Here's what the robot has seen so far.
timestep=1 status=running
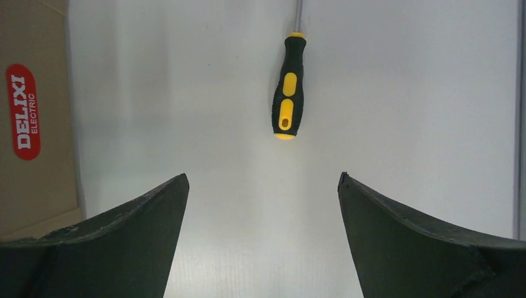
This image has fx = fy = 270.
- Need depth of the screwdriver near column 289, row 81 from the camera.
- Roughly 25.4cm from the viewpoint.
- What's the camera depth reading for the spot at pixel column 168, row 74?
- The depth is 28.0cm.
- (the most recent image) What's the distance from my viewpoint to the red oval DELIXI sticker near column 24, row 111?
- I'd estimate 21.8cm.
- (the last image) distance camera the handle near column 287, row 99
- The depth is 25.1cm.
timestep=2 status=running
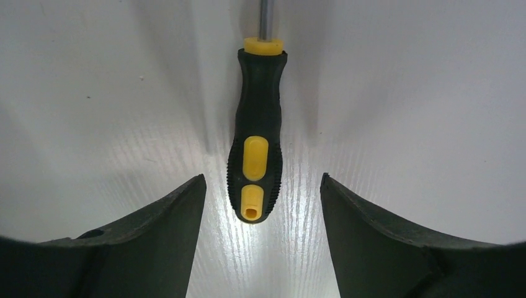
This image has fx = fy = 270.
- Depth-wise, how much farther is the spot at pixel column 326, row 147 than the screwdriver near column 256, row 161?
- About 2.9cm further away.
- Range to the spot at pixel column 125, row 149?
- 15.4cm, roughly.
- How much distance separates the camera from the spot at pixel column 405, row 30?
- That's 12.4cm.
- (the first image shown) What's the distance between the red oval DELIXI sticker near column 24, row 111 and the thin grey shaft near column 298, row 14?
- 26.2cm or so.
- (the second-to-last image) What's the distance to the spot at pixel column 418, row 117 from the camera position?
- 27.5cm or so.
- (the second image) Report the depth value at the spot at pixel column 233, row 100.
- The depth is 14.0cm.
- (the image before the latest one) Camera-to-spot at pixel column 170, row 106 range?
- I'd estimate 28.2cm.
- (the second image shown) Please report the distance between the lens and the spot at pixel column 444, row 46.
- Estimated at 12.9cm.
